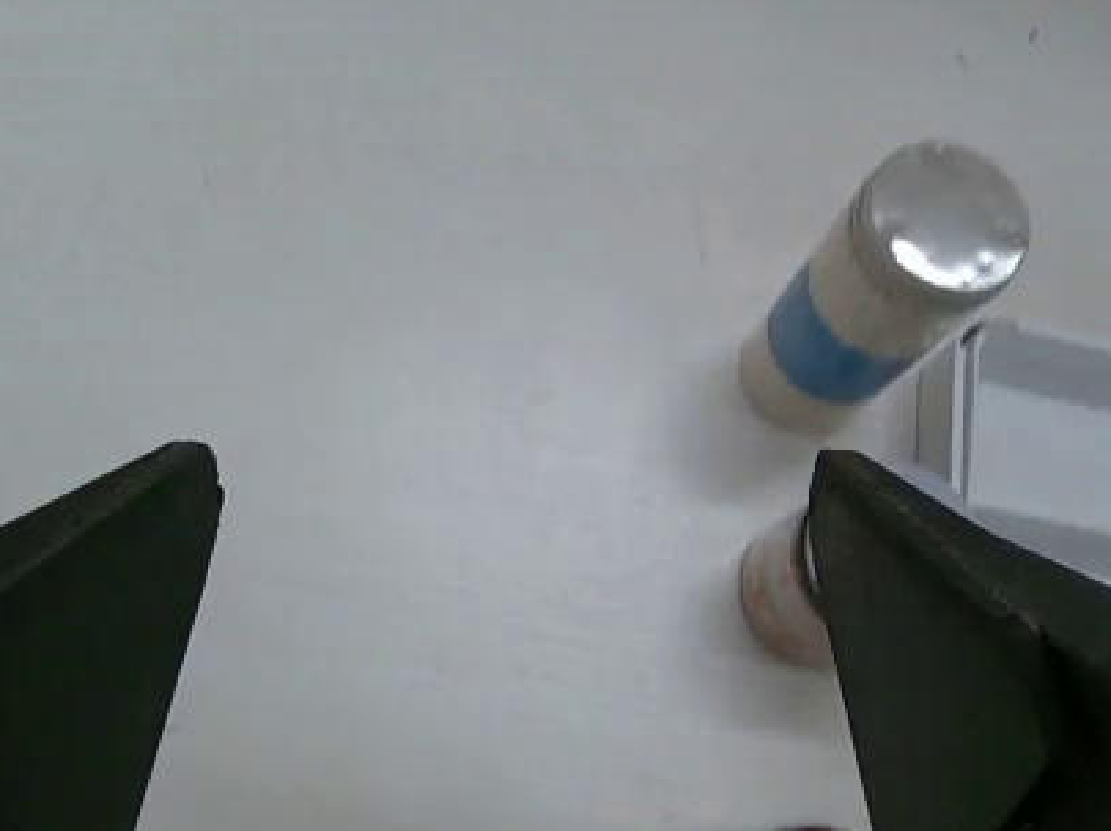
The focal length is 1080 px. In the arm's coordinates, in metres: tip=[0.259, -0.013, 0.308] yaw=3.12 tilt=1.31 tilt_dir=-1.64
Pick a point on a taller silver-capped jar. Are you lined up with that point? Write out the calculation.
Taller silver-capped jar: pixel (931, 242)
Going straight down, the gripper lands at: (419, 704)
Offset right in the image ≈ 0.154 m
Offset up in the image ≈ 0.132 m
Image right, in the arm's axes = (cos(yaw), sin(yaw)) = (cos(3.12), sin(3.12)) = (-1.000, 0.022)
Image up, in the arm's axes = (-sin(yaw), cos(yaw)) = (-0.022, -1.000)
Move = offset right · image right + offset up · image up = 0.154 · (-1.000, 0.022) + 0.132 · (-0.022, -1.000) = (-0.157, -0.129) m
New position = tip + move = (0.259, -0.013) + (-0.157, -0.129) = (0.102, -0.142) m
Distance to move = √((-0.157)² + (-0.129)²) = 0.203 m
Lined up (within 0.02 m)? 0.203 ≥ 0.02, so no
